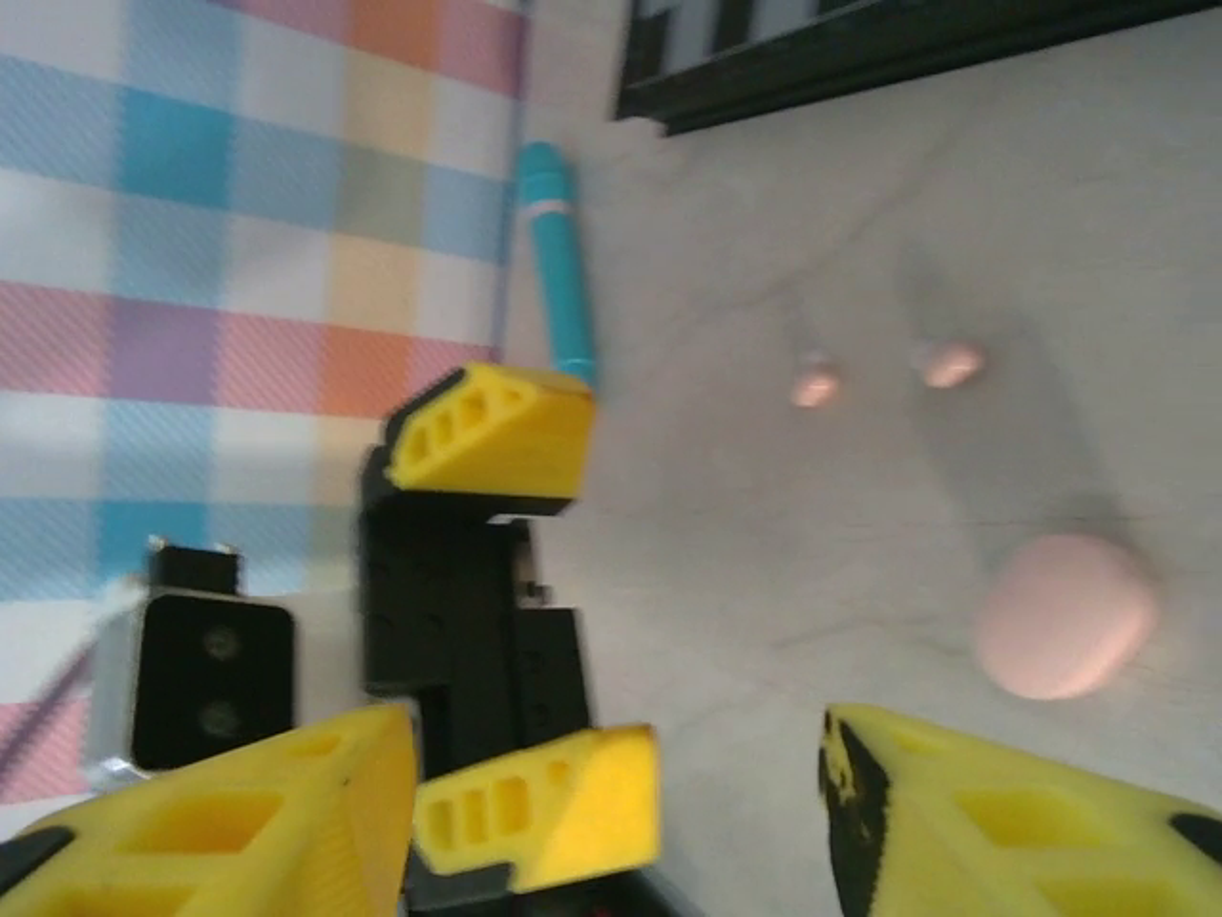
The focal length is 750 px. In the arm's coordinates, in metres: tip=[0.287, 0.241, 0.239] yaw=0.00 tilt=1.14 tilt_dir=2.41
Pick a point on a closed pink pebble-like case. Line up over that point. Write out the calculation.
Closed pink pebble-like case: pixel (1064, 612)
Spot straight below the gripper: right of the image
Error right in the image ≈ -0.064 m
Error up in the image ≈ 0.014 m
Image right, in the arm's axes = (cos(yaw), sin(yaw)) = (cos(0.00), sin(0.00)) = (1.000, 0.000)
Image up, in the arm's axes = (-sin(yaw), cos(yaw)) = (0.000, 1.000)
Move = error right × image right + error up × image up = -0.064 × (1.000, 0.000) + 0.014 × (0.000, 1.000) = (-0.064, 0.014) m
Target = tip + move = (0.287, 0.241) + (-0.064, 0.014) = (0.223, 0.255) m
Distance to move = √((-0.064)² + 0.014²) = 0.066 m
Lined up already (within 0.02 m)? 0.066 ≥ 0.02, so no
